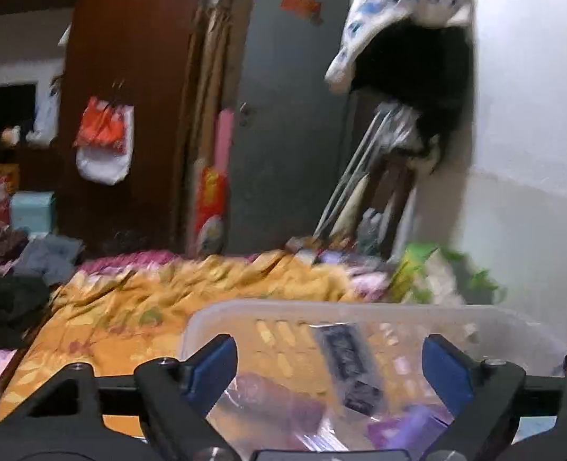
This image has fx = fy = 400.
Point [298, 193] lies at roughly 2.71 m from the camera.
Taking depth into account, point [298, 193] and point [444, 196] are 1.45 m apart.
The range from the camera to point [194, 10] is 1.98 m.
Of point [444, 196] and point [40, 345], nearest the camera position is point [40, 345].
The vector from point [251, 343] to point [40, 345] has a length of 0.80 m.
